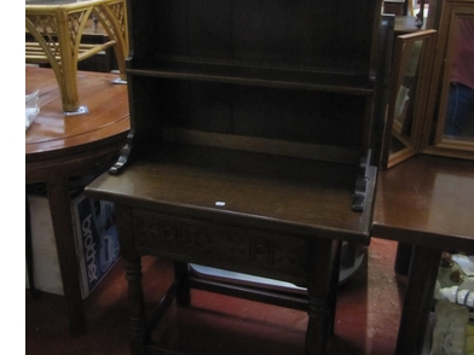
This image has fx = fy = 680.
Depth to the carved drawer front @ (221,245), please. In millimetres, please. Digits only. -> 1982
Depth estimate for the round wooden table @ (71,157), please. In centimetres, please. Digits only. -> 222.1
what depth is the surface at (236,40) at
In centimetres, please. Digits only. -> 218.5
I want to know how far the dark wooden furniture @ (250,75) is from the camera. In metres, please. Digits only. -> 2.047
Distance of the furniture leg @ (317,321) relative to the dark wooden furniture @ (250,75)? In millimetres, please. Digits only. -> 746
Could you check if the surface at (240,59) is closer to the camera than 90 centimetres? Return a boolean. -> False
